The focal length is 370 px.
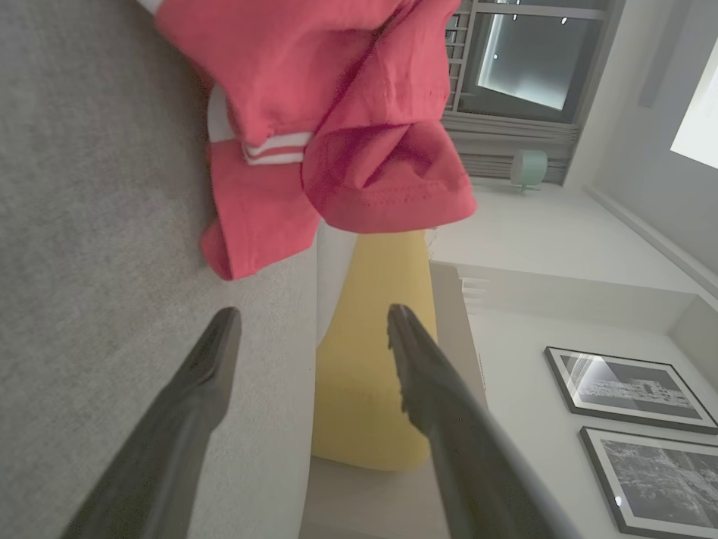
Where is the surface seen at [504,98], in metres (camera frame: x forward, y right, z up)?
(3.834, 1.406, 1.666)

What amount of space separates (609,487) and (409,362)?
1685 mm

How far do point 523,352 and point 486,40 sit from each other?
3.028 m

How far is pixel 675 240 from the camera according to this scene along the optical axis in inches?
109.85

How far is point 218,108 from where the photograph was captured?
137mm

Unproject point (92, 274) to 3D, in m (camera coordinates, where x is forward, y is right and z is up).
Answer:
(0.104, -0.082, -0.001)

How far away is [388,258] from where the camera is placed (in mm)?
1460

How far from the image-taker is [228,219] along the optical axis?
0.499 ft

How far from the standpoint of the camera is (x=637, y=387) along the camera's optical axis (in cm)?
180.6

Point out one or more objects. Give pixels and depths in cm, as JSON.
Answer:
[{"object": "garment", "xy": [319, 110], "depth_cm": 15.6}]

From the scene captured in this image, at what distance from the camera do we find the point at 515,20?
353.7 cm

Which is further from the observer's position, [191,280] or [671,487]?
[671,487]

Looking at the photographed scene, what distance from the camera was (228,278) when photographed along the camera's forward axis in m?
0.158

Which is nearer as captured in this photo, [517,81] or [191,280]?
[191,280]

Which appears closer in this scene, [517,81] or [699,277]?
[699,277]

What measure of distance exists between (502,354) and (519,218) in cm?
135.1

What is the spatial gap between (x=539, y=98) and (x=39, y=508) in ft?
14.732

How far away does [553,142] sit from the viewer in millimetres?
3724
